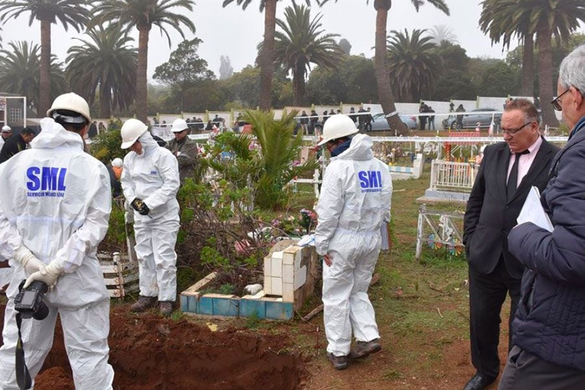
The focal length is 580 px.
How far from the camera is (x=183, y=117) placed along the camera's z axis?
3678cm

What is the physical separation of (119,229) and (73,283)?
321 cm

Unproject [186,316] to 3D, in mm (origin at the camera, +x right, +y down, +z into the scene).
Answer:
(-1068, 1225, 5836)

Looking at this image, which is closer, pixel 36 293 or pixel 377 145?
pixel 36 293

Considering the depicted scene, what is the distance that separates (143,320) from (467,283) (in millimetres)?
3638

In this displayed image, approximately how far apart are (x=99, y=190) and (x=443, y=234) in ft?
17.8

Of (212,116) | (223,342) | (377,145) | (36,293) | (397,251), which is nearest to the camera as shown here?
(36,293)

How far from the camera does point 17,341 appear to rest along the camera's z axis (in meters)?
3.45

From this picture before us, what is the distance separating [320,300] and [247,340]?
4.33ft

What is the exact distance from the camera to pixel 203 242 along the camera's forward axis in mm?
7000

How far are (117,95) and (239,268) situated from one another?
3902cm

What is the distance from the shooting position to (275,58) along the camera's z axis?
40.5 metres

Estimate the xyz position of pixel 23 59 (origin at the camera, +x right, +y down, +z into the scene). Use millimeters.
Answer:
(-20568, -10371, 44188)

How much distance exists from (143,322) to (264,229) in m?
1.91

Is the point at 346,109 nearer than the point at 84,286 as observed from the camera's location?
No

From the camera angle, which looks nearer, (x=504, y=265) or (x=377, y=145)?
(x=504, y=265)

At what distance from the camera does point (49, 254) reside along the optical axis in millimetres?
3443

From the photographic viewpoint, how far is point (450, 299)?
6207 millimetres

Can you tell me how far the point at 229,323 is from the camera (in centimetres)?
559

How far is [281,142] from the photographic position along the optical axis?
1093 centimetres

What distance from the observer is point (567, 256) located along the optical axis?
80.2 inches

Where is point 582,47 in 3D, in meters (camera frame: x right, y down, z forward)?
(1.17, -0.60, 2.34)

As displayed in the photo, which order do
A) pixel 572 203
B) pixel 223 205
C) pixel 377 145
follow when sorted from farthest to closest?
pixel 377 145
pixel 223 205
pixel 572 203
